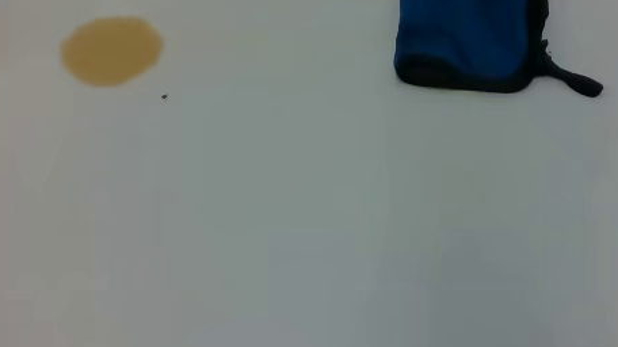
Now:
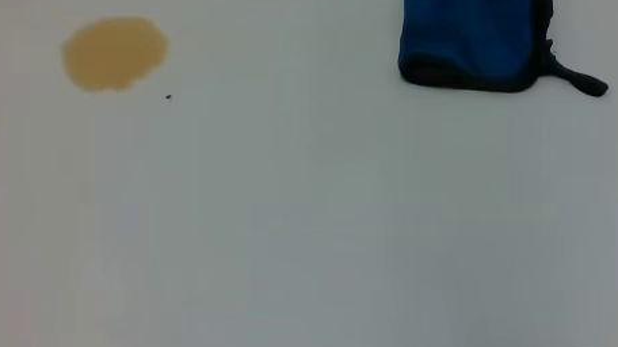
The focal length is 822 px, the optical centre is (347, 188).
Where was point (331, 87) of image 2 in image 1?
[327, 87]
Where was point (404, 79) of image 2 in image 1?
[400, 79]
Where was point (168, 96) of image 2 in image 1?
[164, 96]
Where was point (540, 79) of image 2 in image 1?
[535, 79]
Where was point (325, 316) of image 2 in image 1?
[321, 316]
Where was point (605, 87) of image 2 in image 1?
[600, 87]
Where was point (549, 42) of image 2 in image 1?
[544, 43]
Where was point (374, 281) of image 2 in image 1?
[370, 280]
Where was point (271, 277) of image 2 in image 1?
[267, 276]
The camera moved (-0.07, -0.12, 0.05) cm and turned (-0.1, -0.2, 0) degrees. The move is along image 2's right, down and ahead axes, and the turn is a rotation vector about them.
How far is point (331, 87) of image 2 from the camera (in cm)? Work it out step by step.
Match in image 1: (327, 87)
Lens distortion: small
Without the rotation = (327, 87) rotated by (0.1, 0.2, 0) degrees = (330, 86)
Disparity in x = 330 - 331 = -1 px, too small to triangulate
Depth by eye: about 60.3 cm
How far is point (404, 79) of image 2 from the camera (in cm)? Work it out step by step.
Match in image 1: (400, 79)
Lens distortion: small
Without the rotation = (400, 79) rotated by (0.1, 0.2, 0) degrees = (403, 78)
Disparity in x = 403 - 404 = -1 px, too small to triangulate
Depth by eye: about 60.5 cm
